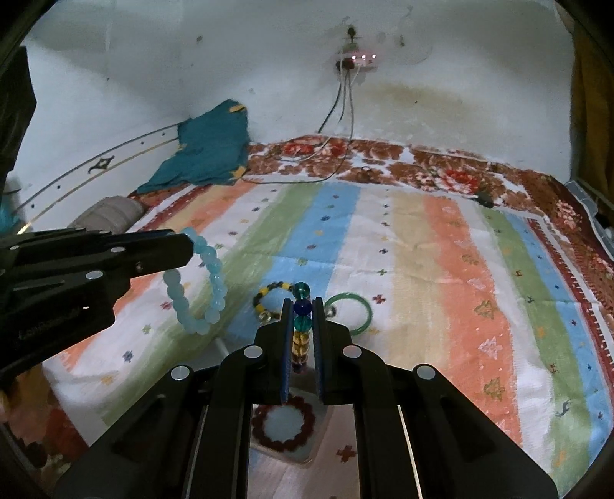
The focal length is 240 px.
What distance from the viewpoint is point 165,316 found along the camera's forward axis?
32.4cm

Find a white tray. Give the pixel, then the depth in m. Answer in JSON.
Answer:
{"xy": [307, 453], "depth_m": 0.172}

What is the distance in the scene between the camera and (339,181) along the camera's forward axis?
0.749 metres

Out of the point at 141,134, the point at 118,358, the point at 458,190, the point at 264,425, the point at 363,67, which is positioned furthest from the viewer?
the point at 141,134

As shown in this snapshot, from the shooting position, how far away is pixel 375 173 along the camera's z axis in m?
0.772

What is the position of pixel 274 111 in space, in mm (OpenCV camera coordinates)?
(-150, -656, 971)

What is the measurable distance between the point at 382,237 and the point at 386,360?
28.0cm

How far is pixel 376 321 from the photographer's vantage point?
0.311 metres

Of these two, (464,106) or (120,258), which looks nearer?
(120,258)

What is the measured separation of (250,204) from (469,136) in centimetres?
92.2

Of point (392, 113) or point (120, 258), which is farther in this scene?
point (392, 113)

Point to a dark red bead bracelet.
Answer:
(284, 422)

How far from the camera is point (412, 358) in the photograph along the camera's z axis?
10.10 inches

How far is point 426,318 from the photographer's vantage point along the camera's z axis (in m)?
0.303

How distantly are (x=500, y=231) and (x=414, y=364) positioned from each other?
1.596 ft

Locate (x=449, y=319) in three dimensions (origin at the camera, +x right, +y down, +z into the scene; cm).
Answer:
(21.4, 10.3, 29.6)

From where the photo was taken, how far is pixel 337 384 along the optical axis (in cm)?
6.7

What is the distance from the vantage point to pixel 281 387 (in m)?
0.067

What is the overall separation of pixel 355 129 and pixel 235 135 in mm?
545

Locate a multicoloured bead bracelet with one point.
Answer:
[301,326]
